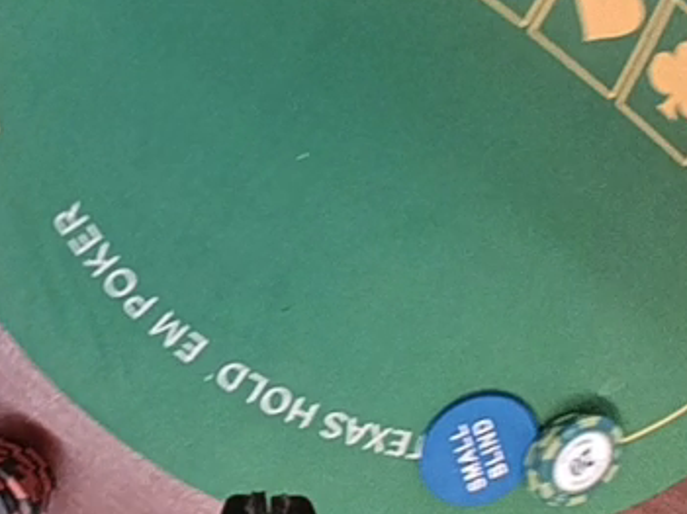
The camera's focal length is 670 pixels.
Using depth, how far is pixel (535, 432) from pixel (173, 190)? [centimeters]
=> 16.8 cm
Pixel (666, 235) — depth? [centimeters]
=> 25.1 cm
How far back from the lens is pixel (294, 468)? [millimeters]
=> 247 mm
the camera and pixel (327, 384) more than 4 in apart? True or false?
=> true
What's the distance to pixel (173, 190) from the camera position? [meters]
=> 0.224 m
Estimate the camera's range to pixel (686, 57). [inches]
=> 9.5 in
